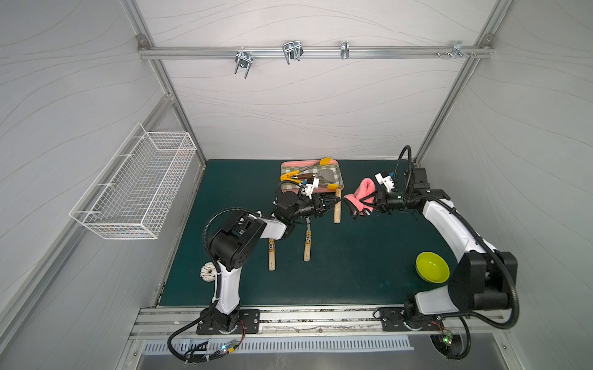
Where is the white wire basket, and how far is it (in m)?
(132, 193), 0.699 m
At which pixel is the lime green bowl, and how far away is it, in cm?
(429, 265), 85.6 cm
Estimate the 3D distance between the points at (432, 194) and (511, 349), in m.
0.592
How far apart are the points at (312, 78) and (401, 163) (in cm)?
69.4
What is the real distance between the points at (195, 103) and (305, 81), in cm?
49.0
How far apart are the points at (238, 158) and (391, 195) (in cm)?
82.6
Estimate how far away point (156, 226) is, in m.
0.599
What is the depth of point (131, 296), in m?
0.727
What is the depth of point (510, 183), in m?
0.728
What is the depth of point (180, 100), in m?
0.985
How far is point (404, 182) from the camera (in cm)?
72.1
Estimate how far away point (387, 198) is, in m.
0.739
